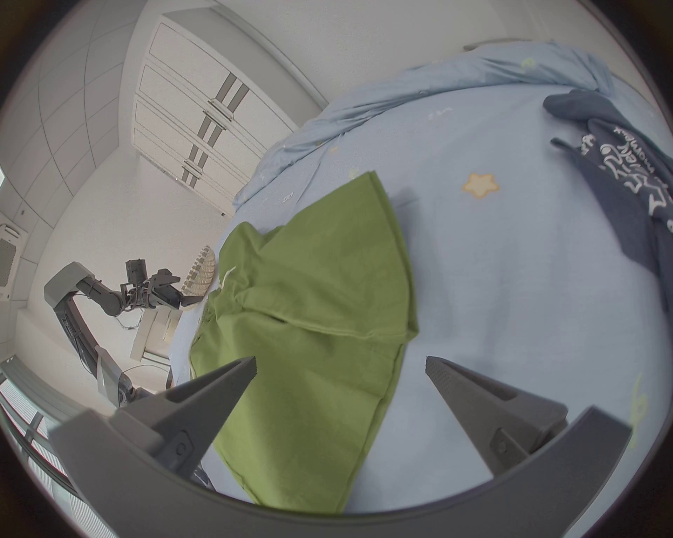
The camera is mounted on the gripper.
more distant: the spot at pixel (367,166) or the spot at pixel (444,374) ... The spot at pixel (367,166)
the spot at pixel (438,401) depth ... 8.2 centimetres
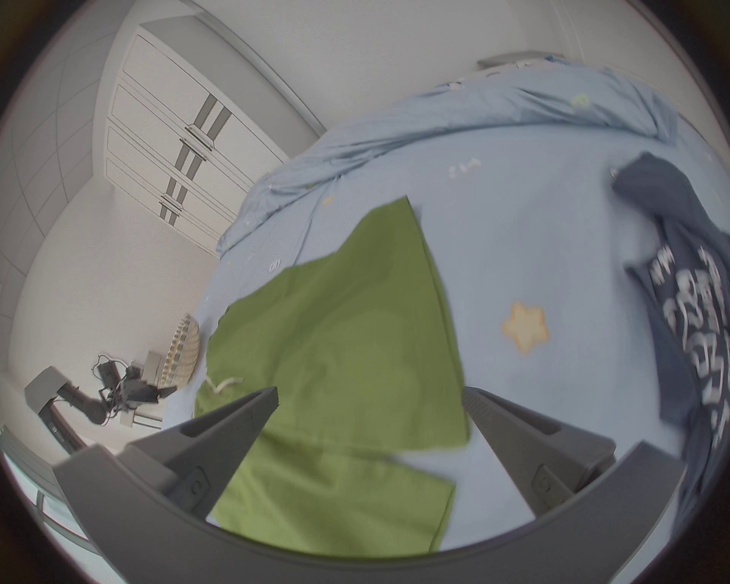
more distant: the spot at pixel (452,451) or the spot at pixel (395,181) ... The spot at pixel (395,181)
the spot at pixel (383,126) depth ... 34.5 centimetres
